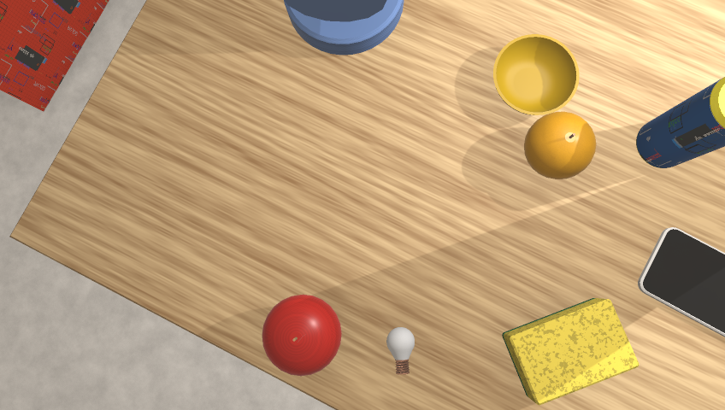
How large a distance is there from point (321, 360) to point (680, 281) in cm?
36.7

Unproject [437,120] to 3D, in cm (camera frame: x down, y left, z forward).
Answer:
(-9.3, -8.1, 56.5)

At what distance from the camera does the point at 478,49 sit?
0.575 metres

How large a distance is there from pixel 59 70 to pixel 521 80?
1.280m

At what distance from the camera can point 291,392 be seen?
4.126 ft

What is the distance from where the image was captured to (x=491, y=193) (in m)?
0.551

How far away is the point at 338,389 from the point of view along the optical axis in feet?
1.734

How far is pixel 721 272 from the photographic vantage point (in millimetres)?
522

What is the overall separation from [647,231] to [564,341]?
15.3cm

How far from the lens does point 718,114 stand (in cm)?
42.0

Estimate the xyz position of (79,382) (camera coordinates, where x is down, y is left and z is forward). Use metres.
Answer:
(0.438, 0.700, 1.281)

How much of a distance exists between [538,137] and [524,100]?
7.3 cm

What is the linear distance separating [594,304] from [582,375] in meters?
0.067

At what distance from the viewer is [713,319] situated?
0.516m

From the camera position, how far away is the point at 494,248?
21.36 inches

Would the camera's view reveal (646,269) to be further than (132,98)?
No

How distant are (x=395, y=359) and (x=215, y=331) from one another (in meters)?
0.190

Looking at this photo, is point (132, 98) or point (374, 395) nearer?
point (374, 395)

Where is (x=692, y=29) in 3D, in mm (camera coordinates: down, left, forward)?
(-192, -361, 568)

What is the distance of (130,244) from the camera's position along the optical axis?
558mm
